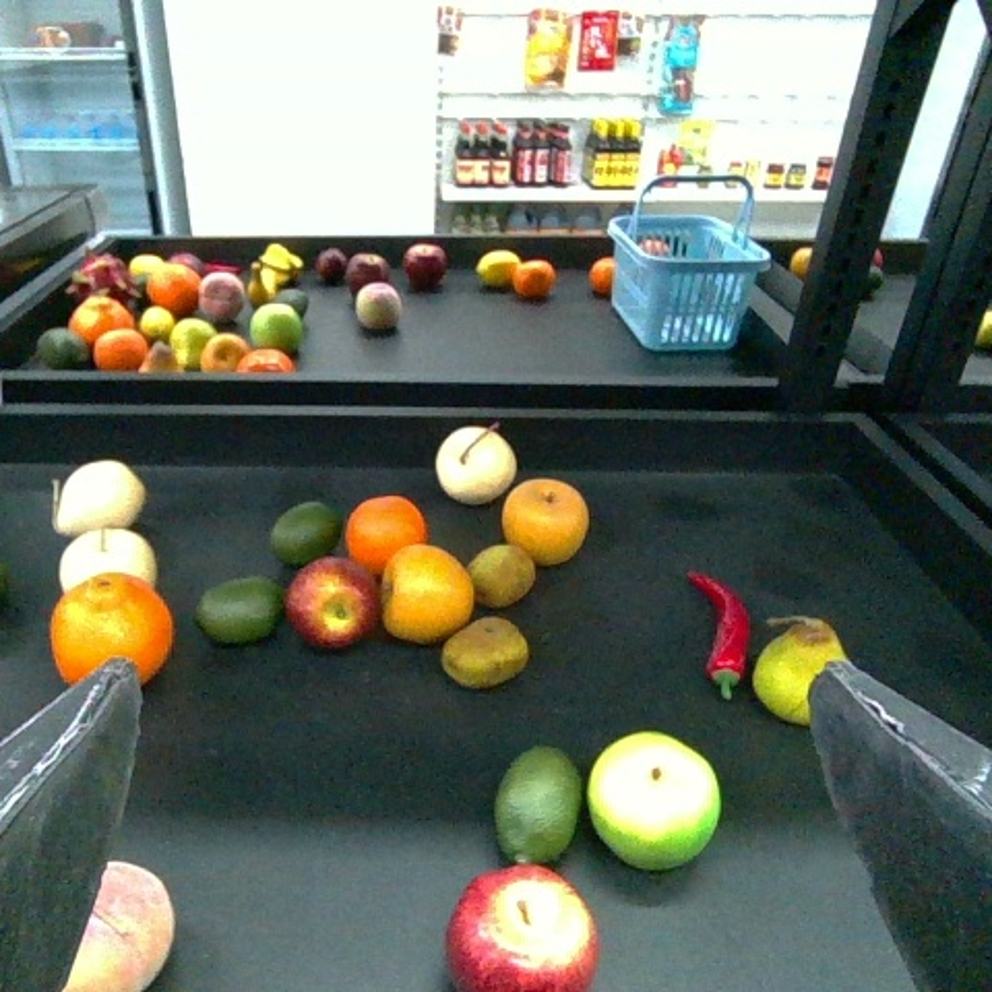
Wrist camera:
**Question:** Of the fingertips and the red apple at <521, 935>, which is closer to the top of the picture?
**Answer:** The fingertips are nearer the top of the picture than the red apple at <521, 935>.

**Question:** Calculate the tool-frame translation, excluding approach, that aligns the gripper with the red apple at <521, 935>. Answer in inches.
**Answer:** The sideways and vertical offset from the gripper's axis to the red apple at <521, 935> is 2.2in to the right and 13.6in down.

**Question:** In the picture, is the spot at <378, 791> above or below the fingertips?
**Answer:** The spot at <378, 791> appears below the fingertips in the picture.

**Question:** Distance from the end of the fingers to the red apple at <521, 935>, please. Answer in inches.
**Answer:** I estimate 15.6in.

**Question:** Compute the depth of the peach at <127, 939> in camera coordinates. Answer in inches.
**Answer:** 17.2in or so.

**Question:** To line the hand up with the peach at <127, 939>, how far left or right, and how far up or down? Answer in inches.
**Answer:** The offset is 6.1in to the left and 13.8in down.

